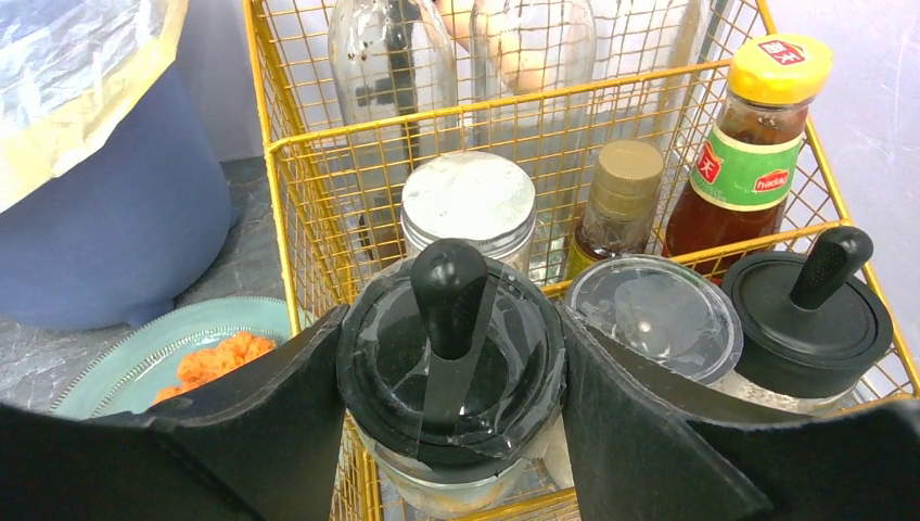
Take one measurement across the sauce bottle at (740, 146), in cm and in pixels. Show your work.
Physical size ≈ 3.7 cm
Endpoints: (710, 135), (794, 168)
Size in the image = √((794 - 710)² + (168 - 135)²) = 90 px
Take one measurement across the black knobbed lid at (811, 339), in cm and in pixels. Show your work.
Physical size ≈ 6.2 cm
Endpoints: (790, 253), (826, 396)
Size in the image = √((826 - 790)² + (396 - 253)²) = 147 px
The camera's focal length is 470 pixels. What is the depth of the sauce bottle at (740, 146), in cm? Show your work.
Depth = focal length · physical size / size in the image = 470 · 3.7 / 90 = 19.3 cm
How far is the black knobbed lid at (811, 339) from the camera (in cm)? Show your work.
Depth = focal length · physical size / size in the image = 470 · 6.2 / 147 = 19.8 cm
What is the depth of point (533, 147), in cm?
22.9
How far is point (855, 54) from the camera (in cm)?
34.0
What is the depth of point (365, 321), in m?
0.122
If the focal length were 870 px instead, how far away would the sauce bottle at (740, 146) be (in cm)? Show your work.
Depth = focal length · physical size / size in the image = 870 · 3.7 / 90 = 35.8 cm
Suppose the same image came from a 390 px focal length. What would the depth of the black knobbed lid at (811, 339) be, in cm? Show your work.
Depth = focal length · physical size / size in the image = 390 · 6.2 / 147 = 16.4 cm
